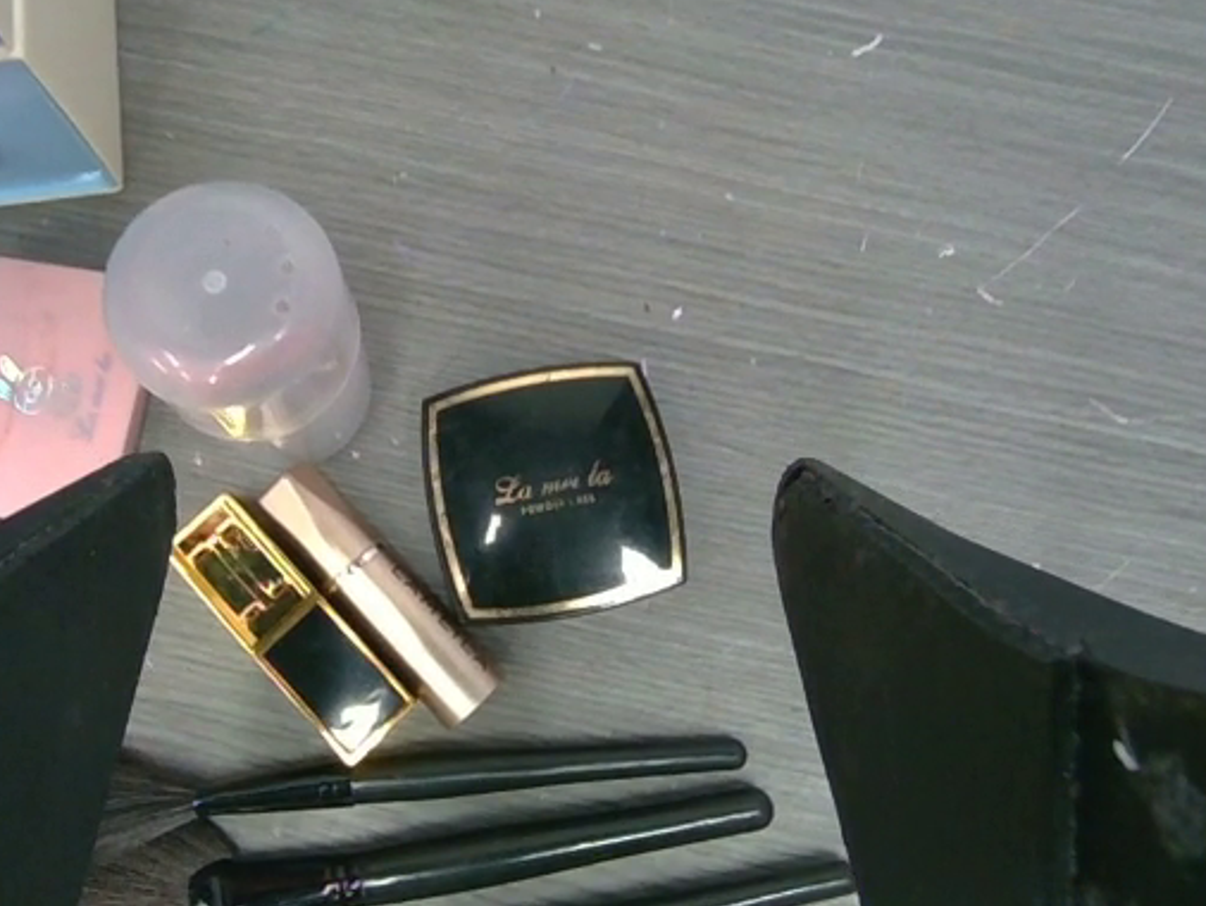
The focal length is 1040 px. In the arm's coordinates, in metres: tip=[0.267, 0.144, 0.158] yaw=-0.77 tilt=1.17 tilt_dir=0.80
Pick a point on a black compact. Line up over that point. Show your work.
Black compact: pixel (544, 451)
Going straight down, the gripper lands at: (471, 563)
Offset right in the picture ≈ 0.019 m
Offset up in the picture ≈ 0.029 m
Picture right, in the arm's axes = (cos(yaw), sin(yaw)) = (cos(-0.77), sin(-0.77)) = (0.718, -0.696)
Picture up, in the arm's axes = (-sin(yaw), cos(yaw)) = (0.696, 0.718)
Move = offset right × picture right + offset up × picture up = 0.019 × (0.718, -0.696) + 0.029 × (0.696, 0.718) = (0.034, 0.008) m
Target = tip + move = (0.267, 0.144) + (0.034, 0.008) = (0.301, 0.152) m
Length of the move = √(0.034² + 0.008²) = 0.035 m
Already lined up (within 0.02 m)? 0.035 ≥ 0.02, so no
